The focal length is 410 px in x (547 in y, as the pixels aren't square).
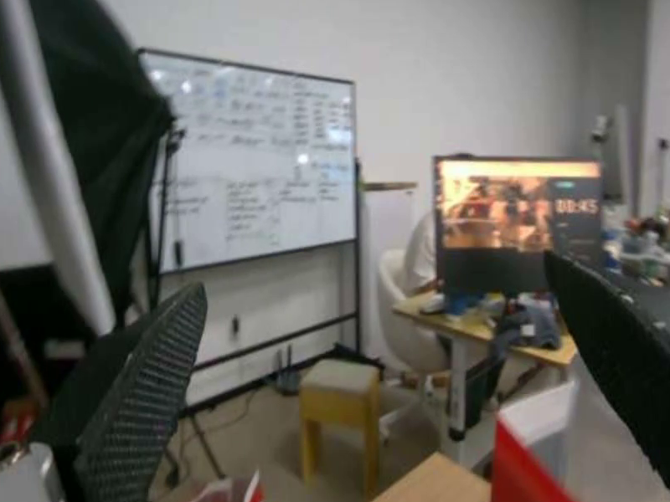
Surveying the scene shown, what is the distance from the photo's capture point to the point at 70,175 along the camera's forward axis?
794mm

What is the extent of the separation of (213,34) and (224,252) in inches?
36.66

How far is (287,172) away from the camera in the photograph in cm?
253.6

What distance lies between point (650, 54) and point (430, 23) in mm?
2556

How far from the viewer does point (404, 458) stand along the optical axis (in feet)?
6.989

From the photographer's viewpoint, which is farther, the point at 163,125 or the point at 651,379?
the point at 163,125

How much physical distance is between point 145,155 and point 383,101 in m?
2.367

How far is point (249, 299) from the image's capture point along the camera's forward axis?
2670 millimetres

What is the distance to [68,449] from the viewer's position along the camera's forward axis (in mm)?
66

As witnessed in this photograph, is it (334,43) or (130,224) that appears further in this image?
(334,43)

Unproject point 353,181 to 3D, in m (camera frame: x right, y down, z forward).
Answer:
(0.130, -0.373, 2.888)

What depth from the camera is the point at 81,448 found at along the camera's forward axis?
0.066 metres

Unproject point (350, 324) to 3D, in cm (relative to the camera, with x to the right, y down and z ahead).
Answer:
(12.6, 43.4, 324.0)

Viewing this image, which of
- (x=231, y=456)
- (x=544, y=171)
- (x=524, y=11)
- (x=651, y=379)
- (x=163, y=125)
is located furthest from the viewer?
(x=524, y=11)

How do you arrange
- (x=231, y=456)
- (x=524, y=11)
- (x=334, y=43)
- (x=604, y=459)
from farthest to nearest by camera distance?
(x=524, y=11), (x=334, y=43), (x=231, y=456), (x=604, y=459)

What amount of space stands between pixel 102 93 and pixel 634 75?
542.5 cm

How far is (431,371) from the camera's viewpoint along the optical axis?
2.195 metres

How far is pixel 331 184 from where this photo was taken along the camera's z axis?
9.077 feet

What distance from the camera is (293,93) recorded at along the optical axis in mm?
2526

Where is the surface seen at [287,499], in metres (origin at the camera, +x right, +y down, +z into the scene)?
(-0.218, 0.866, 1.902)

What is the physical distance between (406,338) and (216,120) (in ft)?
4.519

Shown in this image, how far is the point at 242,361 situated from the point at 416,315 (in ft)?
4.851

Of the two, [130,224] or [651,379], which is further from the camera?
[130,224]
